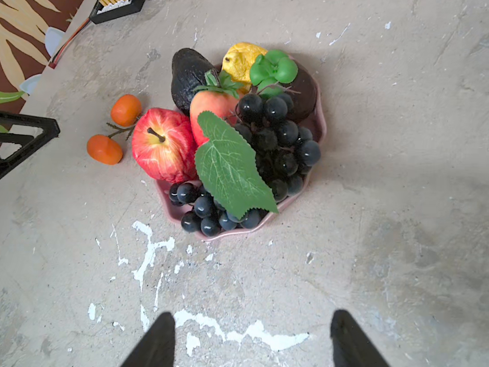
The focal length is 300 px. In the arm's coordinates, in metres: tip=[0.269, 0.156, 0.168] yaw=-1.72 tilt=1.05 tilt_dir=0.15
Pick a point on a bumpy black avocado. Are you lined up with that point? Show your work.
Bumpy black avocado: at (189, 65)
Going straight down, the gripper lands at: (347, 333)
Offset right in the picture ≈ -0.108 m
Offset up in the picture ≈ 0.227 m
Picture right, in the arm's axes = (cos(yaw), sin(yaw)) = (cos(-1.72), sin(-1.72)) = (-0.149, -0.989)
Picture up, in the arm's axes = (-sin(yaw), cos(yaw)) = (0.989, -0.149)
Move = offset right · picture right + offset up · picture up = -0.108 · (-0.149, -0.989) + 0.227 · (0.989, -0.149) = (0.241, 0.073) m
Target = tip + move = (0.269, 0.156) + (0.241, 0.073) = (0.510, 0.229) m
Distance to move = √(0.241² + 0.073²) = 0.252 m
Lined up (within 0.02 m)? 0.252 ≥ 0.02, so no
